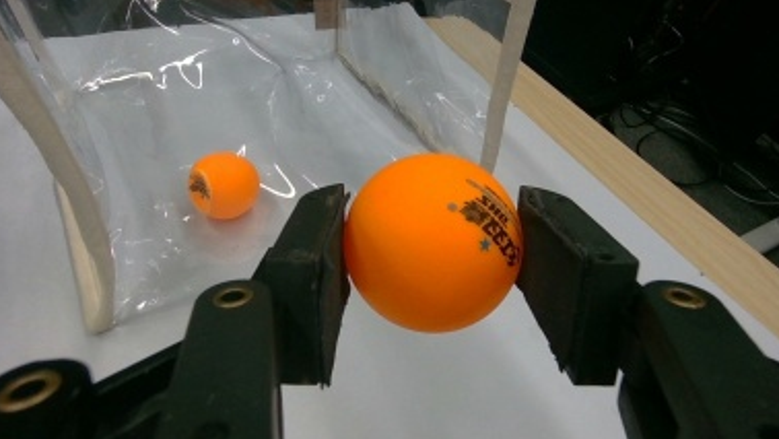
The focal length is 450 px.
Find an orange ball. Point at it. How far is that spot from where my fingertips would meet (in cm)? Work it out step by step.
Where the fingertips would meet: at (429, 229), depth ≈ 11.2 cm
Orange ball: at (223, 176), depth ≈ 24.9 cm
Ahead = object depth - fingertip depth = 24.9 - 11.2 = 13.7 cm
Right of the fingertips ≈ -10.4 cm
Down from the fingertips ≈ -1.9 cm
Distance = √(ahead² + right² + down²) = √(13.7² + (-10.4)² + (-1.9)²) = 17.3 cm
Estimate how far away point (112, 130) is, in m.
0.303
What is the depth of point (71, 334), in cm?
21.0
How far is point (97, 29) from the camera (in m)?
0.365
